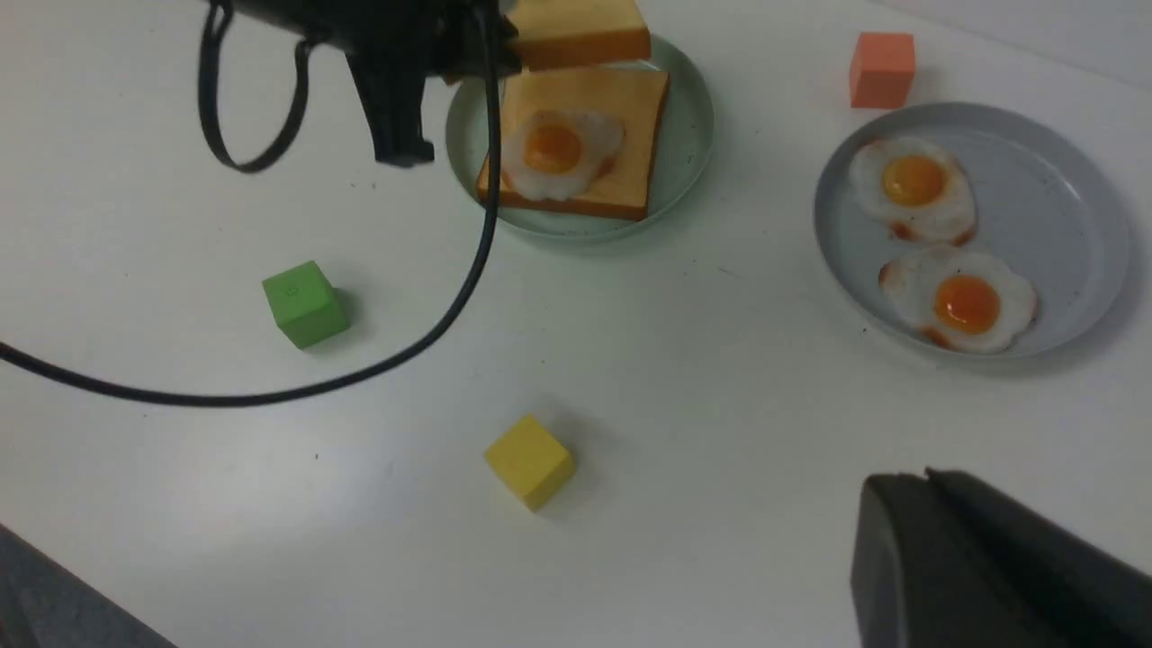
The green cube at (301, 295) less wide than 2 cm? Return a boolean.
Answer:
False
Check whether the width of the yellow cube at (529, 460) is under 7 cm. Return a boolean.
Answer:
True
